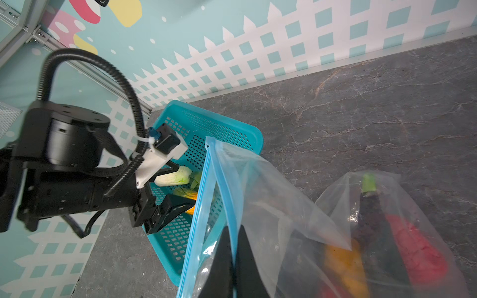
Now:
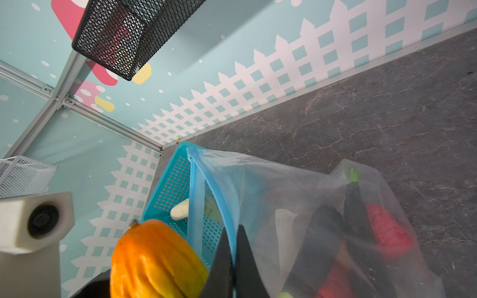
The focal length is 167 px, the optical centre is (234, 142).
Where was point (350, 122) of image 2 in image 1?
[367, 111]
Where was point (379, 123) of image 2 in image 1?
[401, 117]
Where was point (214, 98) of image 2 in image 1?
[214, 60]
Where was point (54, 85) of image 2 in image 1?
[20, 9]
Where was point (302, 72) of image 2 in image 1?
[321, 44]
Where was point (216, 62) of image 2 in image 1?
[221, 13]
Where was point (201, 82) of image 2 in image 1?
[200, 38]
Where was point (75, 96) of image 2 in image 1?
[49, 30]
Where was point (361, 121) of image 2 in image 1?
[380, 111]
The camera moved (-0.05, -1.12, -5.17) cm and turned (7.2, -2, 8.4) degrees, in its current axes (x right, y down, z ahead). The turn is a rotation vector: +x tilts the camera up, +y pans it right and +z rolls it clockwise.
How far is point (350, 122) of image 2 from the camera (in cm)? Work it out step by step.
Match in image 1: (367, 111)
Lens distortion: small
Corrected for the turn = (367, 111) rotated by (-7.2, 2, -8.4) degrees = (369, 112)
Shift in x = 369 − 350 = 19 px
Pixels from centre = 369 − 234 = 135 px
Depth = (focal length × move right − pixels from centre × move ahead) / shift = (167 × (-0.05) − 135 × (-5.17)) / 19 = (-8.35 − (-697.95)) / 19 = 689.6 / 19 = 36.3 cm
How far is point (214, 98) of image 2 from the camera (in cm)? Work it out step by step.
Match in image 1: (214, 60)
Lens distortion: small, but non-square pixels can throw off triangulation
Depth ≈ 57.1 cm
